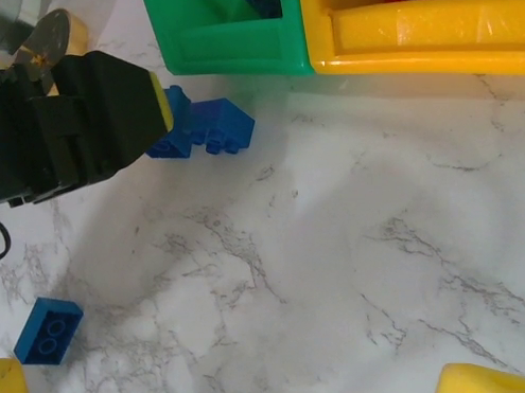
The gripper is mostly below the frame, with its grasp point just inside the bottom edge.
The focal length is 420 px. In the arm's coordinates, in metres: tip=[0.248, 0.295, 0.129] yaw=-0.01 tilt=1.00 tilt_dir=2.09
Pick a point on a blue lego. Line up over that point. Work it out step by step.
Blue lego: at (46, 336)
Going straight down, the gripper lands at: (399, 387)
Offset right in the image ≈ -0.250 m
Offset up in the image ≈ 0.035 m
Image right, in the arm's axes = (cos(yaw), sin(yaw)) = (cos(-0.01), sin(-0.01)) = (1.000, -0.010)
Image up, in the arm's axes = (-sin(yaw), cos(yaw)) = (0.010, 1.000)
Move = offset right × image right + offset up × image up = -0.250 × (1.000, -0.010) + 0.035 × (0.010, 1.000) = (-0.250, 0.038) m
Target = tip + move = (0.248, 0.295) + (-0.250, 0.038) = (-0.002, 0.333) m
Length of the move = √((-0.250)² + 0.038²) = 0.253 m
Lined up before moving (within 0.02 m)? 0.253 ≥ 0.02, so no
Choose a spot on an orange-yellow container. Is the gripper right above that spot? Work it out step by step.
Orange-yellow container: at (501, 33)
Going straight down, the gripper lands at: (399, 387)
Offset right in the image ≈ 0.068 m
Offset up in the image ≈ 0.120 m
Image right, in the arm's axes = (cos(yaw), sin(yaw)) = (cos(-0.01), sin(-0.01)) = (1.000, -0.010)
Image up, in the arm's axes = (-sin(yaw), cos(yaw)) = (0.010, 1.000)
Move = offset right × image right + offset up × image up = 0.068 × (1.000, -0.010) + 0.120 × (0.010, 1.000) = (0.069, 0.119) m
Target = tip + move = (0.248, 0.295) + (0.069, 0.119) = (0.317, 0.414) m
Length of the move = √(0.069² + 0.119²) = 0.138 m
Lined up (within 0.02 m)? 0.138 ≥ 0.02, so no
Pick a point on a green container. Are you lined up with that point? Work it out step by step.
Green container: at (211, 33)
Going straight down, the gripper lands at: (399, 387)
Offset right in the image ≈ -0.064 m
Offset up in the image ≈ 0.196 m
Image right, in the arm's axes = (cos(yaw), sin(yaw)) = (cos(-0.01), sin(-0.01)) = (1.000, -0.010)
Image up, in the arm's axes = (-sin(yaw), cos(yaw)) = (0.010, 1.000)
Move = offset right × image right + offset up × image up = -0.064 × (1.000, -0.010) + 0.196 × (0.010, 1.000) = (-0.062, 0.197) m
Target = tip + move = (0.248, 0.295) + (-0.062, 0.197) = (0.186, 0.492) m
Length of the move = √((-0.062)² + 0.197²) = 0.207 m
Lined up (within 0.02 m)? 0.207 ≥ 0.02, so no
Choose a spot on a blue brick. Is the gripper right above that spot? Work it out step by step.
Blue brick: at (221, 126)
Going straight down, the gripper lands at: (399, 387)
Offset right in the image ≈ -0.071 m
Offset up in the image ≈ 0.143 m
Image right, in the arm's axes = (cos(yaw), sin(yaw)) = (cos(-0.01), sin(-0.01)) = (1.000, -0.010)
Image up, in the arm's axes = (-sin(yaw), cos(yaw)) = (0.010, 1.000)
Move = offset right × image right + offset up × image up = -0.071 × (1.000, -0.010) + 0.143 × (0.010, 1.000) = (-0.070, 0.144) m
Target = tip + move = (0.248, 0.295) + (-0.070, 0.144) = (0.178, 0.439) m
Length of the move = √((-0.070)² + 0.144²) = 0.160 m
Lined up (within 0.02 m)? 0.160 ≥ 0.02, so no
